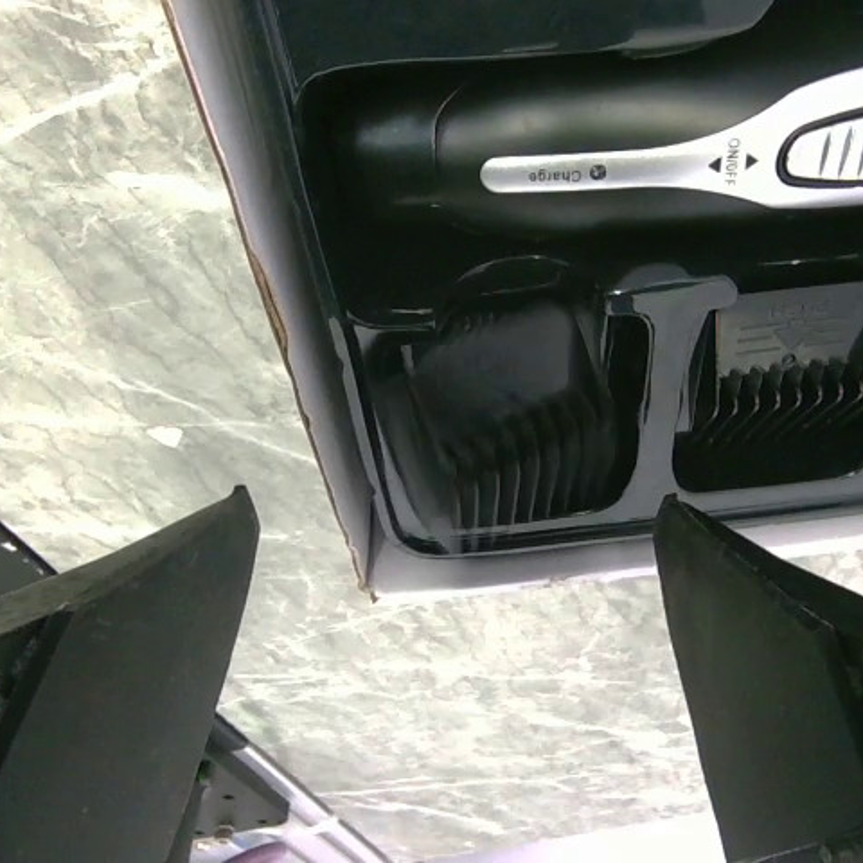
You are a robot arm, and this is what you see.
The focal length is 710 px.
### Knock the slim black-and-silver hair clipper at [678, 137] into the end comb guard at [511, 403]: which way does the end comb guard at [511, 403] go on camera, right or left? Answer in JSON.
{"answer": "left"}

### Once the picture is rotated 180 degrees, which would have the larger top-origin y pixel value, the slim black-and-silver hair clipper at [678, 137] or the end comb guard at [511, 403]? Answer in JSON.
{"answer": "the slim black-and-silver hair clipper"}

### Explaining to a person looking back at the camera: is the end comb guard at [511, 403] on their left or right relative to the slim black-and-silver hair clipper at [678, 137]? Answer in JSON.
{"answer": "right"}

